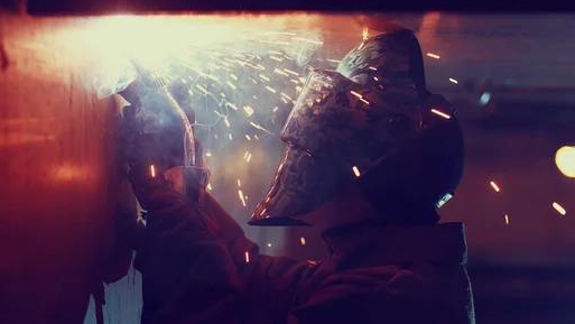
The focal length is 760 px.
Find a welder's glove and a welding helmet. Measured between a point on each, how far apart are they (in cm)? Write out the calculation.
Welder's glove: at (151, 127), depth ≈ 114.9 cm
Welding helmet: at (368, 137), depth ≈ 109.0 cm
Offset in the image plane ≈ 31.6 cm
Depth offset = 114.9 − 109.0 = 5.9 cm
Straight-line distance = √(offset in the image plane² + depth offset²) = √(31.6² + 5.9²) = 32.1 cm
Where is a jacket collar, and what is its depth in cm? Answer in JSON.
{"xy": [398, 243], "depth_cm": 105.4}
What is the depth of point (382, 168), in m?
1.078
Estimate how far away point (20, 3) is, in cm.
83.0
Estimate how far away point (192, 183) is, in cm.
117.5
